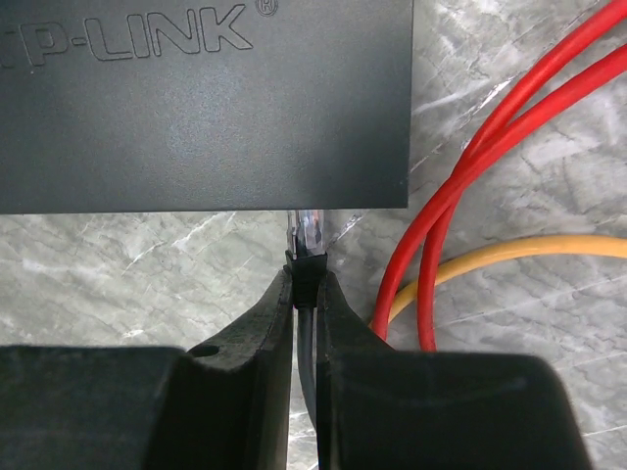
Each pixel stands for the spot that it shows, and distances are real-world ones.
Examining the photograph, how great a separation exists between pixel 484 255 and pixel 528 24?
7.2cm

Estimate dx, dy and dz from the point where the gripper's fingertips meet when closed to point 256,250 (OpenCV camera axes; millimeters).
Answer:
(-20, -12, 1)

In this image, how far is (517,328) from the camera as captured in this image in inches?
5.89

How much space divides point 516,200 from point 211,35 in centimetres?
10.7

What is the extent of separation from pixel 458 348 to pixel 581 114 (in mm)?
96

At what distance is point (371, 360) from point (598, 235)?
12.8cm

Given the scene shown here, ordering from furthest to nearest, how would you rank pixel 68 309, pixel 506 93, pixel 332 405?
pixel 68 309 → pixel 506 93 → pixel 332 405

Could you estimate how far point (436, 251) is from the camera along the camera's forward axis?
12.9 cm

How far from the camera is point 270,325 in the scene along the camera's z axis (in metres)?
0.090

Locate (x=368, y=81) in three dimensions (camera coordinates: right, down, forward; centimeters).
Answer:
(1.3, -4.0, 10.2)

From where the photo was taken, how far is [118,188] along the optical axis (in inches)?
4.36

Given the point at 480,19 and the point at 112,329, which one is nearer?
the point at 480,19

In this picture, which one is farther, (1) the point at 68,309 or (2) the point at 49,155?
(1) the point at 68,309

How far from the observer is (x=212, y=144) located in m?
0.105

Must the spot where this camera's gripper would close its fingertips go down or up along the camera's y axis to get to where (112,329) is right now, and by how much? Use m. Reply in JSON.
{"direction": "down", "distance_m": 0.026}

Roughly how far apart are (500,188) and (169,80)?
0.350 feet

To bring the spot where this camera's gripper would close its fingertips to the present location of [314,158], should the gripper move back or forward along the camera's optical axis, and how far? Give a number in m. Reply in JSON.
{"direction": "back", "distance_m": 0.041}

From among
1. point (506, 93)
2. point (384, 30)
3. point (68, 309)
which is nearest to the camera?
point (384, 30)

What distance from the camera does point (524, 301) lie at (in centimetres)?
14.5

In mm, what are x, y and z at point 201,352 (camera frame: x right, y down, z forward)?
(-22, 22, 72)

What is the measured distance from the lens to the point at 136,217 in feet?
0.497

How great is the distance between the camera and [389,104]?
0.104 m

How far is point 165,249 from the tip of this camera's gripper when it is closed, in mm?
59

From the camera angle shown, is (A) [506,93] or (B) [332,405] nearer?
(B) [332,405]

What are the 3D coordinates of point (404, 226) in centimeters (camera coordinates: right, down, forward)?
(3.0, -0.2, 13.9)

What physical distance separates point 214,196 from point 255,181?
13mm

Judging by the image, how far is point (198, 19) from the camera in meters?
0.095
